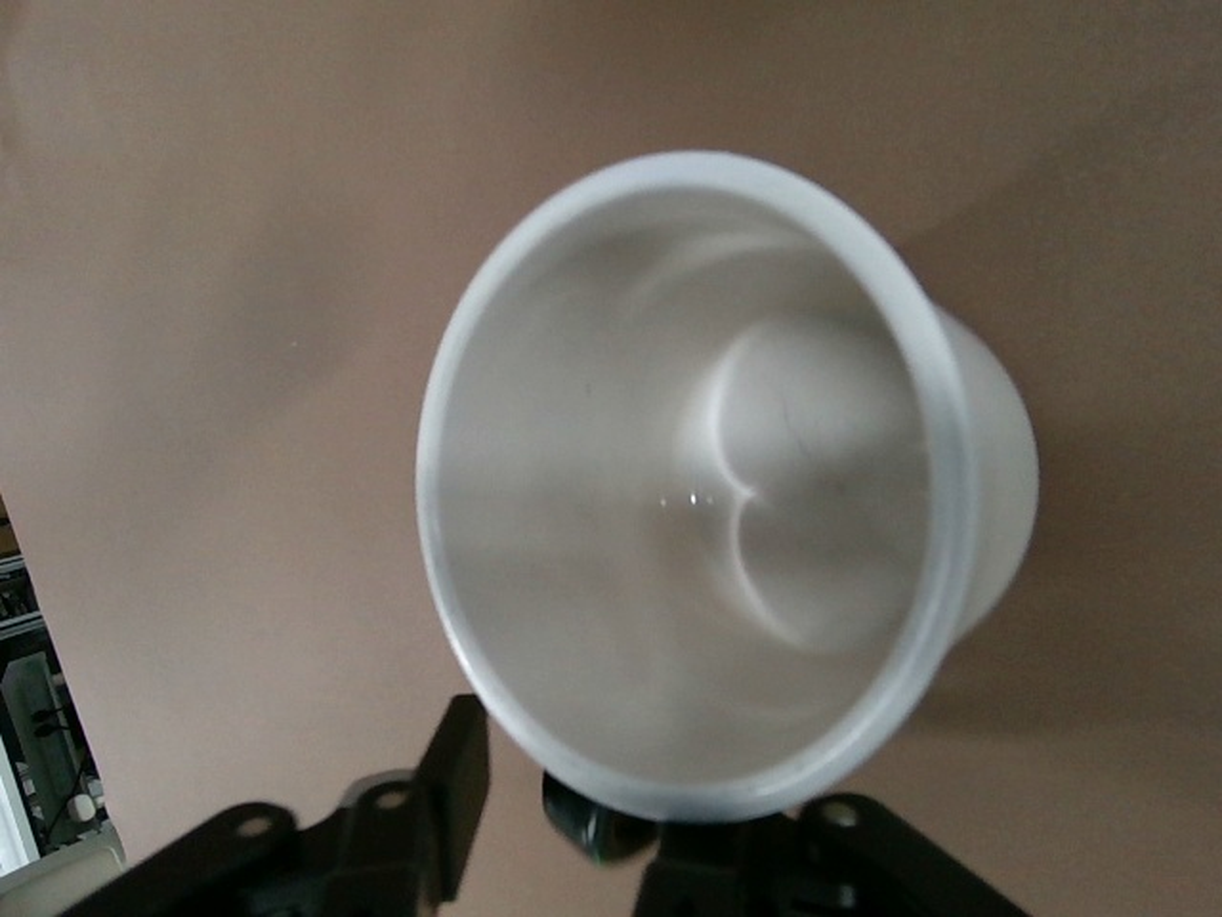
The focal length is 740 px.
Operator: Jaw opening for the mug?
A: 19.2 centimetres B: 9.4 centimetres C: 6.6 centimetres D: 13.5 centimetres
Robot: B
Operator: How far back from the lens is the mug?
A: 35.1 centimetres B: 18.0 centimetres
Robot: B
